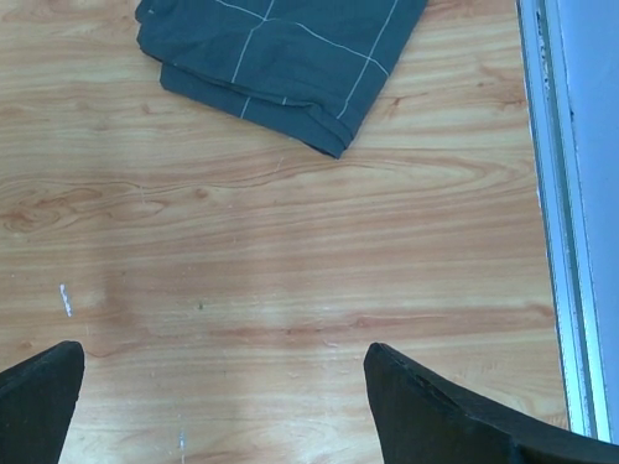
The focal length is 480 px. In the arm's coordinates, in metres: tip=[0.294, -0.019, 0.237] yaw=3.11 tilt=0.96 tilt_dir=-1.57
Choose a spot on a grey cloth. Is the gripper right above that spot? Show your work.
Grey cloth: pixel (297, 67)
Spot straight below the gripper: (245, 346)
Gap right in the picture ~ 0.039 m
Gap up in the picture ~ 0.204 m
Picture right, in the arm's axes = (cos(yaw), sin(yaw)) = (cos(3.11), sin(3.11)) = (-1.000, 0.032)
Picture up, in the arm's axes = (-sin(yaw), cos(yaw)) = (-0.032, -1.000)
Move = gap right * picture right + gap up * picture up = 0.039 * (-1.000, 0.032) + 0.204 * (-0.032, -1.000) = (-0.046, -0.203) m
Goal = tip + move = (0.294, -0.019) + (-0.046, -0.203) = (0.248, -0.222) m
Length of the move = sqrt((-0.046)**2 + (-0.203)**2) = 0.208 m
Lined up (within 0.02 m)? 0.208 >= 0.02, so no
